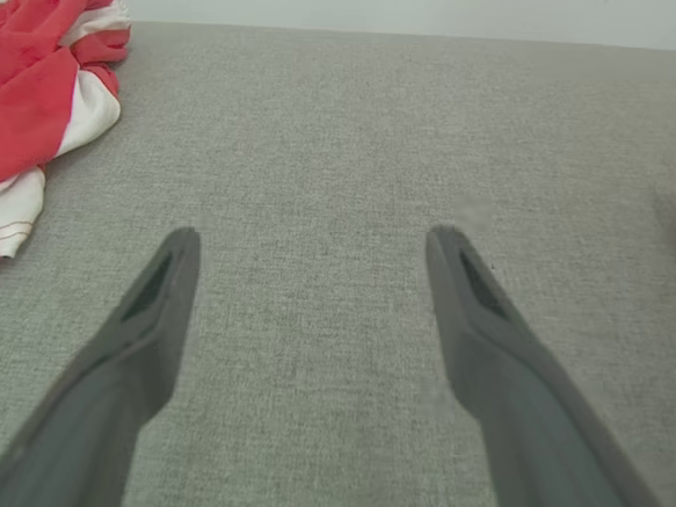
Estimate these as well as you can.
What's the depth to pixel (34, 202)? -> 23.4 cm
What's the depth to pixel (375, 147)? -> 27.9 cm
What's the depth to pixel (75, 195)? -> 24.8 cm
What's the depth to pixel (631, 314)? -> 21.0 cm
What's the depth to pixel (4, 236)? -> 21.4 cm
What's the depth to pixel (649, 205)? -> 25.3 cm
